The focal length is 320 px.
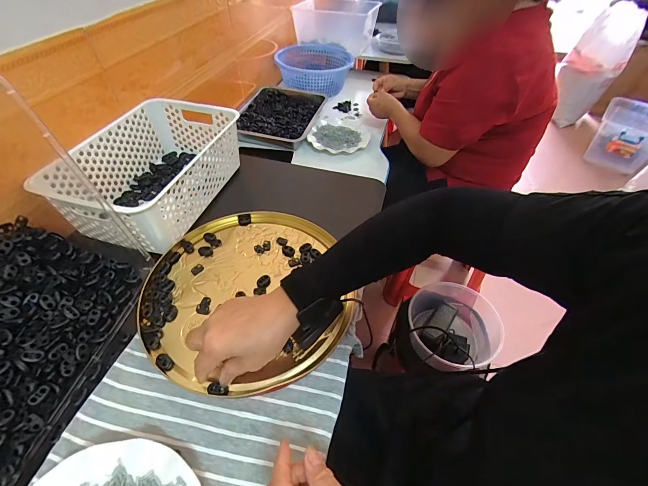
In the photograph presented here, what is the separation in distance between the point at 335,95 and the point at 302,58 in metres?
0.233

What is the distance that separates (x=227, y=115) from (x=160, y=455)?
1.809 feet

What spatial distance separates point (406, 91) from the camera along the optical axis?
989 mm

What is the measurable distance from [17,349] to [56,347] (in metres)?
0.034

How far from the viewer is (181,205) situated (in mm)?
514

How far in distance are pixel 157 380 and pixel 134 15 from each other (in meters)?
0.613

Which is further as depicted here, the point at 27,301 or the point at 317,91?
the point at 317,91

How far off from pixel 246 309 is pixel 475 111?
2.163 feet

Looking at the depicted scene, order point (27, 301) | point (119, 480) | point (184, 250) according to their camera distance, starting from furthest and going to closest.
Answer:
point (184, 250)
point (27, 301)
point (119, 480)

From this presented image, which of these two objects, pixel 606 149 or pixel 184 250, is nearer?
pixel 184 250

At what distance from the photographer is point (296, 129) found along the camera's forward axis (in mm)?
972

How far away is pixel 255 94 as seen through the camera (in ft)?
3.502

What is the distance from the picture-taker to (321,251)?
1.708 ft

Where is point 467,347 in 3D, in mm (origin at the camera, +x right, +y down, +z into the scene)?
(351, 255, 780)

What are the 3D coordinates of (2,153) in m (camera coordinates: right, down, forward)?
(-0.429, -0.120, 0.426)

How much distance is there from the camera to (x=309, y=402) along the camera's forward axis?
0.369 meters

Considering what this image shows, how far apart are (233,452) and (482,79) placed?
0.776m

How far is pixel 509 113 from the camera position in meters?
0.681

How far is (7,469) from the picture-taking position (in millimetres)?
309

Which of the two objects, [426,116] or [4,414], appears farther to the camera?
[426,116]

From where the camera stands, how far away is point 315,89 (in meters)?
1.155

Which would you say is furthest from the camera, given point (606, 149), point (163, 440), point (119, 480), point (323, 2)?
point (606, 149)

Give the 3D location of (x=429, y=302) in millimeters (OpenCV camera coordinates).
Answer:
(306, 174, 926)
